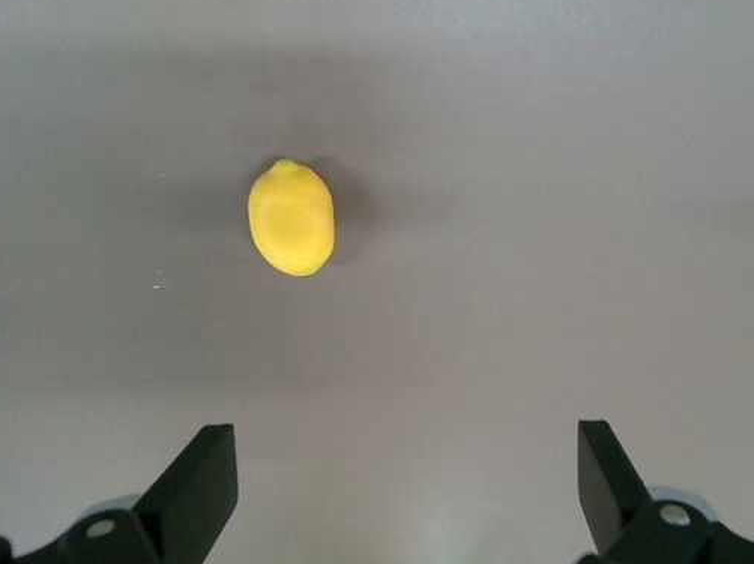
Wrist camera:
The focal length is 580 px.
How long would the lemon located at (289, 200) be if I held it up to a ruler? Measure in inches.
3.4 in.

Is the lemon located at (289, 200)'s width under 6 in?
Yep.

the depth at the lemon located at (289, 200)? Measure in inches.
16.3 in.

